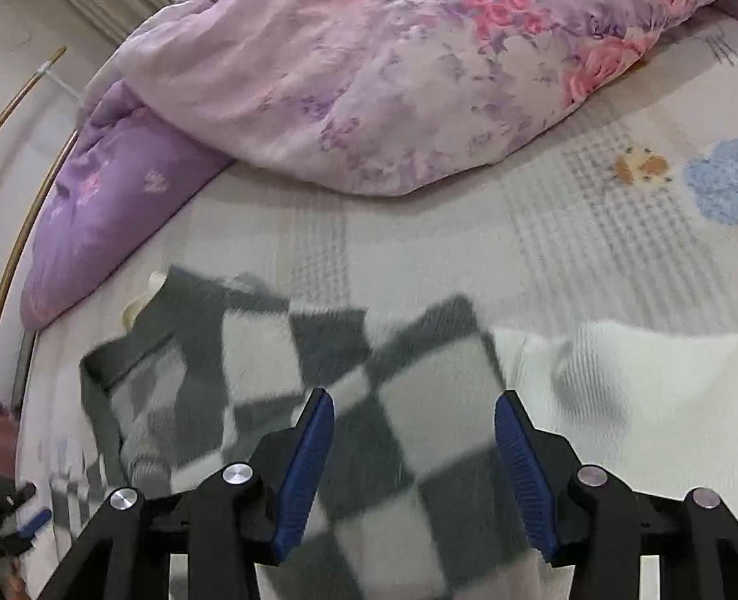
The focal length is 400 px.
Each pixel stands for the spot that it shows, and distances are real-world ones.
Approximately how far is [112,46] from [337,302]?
3100 millimetres

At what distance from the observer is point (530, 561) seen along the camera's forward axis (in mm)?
118

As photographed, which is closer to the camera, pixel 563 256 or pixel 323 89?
pixel 563 256

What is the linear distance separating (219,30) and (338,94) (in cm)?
19.5

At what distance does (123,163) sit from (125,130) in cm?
12.3

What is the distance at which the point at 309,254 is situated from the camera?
12.20 inches

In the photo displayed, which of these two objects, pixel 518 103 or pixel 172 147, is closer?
pixel 518 103

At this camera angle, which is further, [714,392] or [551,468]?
[714,392]

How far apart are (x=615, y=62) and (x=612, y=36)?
0.84 inches

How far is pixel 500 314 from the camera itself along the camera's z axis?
0.676 ft

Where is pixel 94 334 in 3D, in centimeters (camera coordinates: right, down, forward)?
(-42.3, 5.1, 51.3)

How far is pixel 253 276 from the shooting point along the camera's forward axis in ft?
1.11

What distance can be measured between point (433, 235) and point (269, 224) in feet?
0.56

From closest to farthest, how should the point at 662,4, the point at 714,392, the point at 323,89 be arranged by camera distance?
the point at 714,392, the point at 662,4, the point at 323,89

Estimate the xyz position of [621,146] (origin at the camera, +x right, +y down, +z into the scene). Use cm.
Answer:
(15.5, -9.7, 20.3)

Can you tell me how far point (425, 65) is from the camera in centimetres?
23.9

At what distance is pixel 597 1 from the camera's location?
0.17 m

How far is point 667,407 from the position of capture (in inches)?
5.12

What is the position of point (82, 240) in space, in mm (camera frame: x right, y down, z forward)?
(-493, -100, 556)

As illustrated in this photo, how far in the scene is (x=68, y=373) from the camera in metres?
0.53

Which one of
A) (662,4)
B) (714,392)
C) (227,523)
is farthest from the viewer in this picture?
(662,4)

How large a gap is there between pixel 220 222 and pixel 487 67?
1.014 ft

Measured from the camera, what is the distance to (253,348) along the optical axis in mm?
231
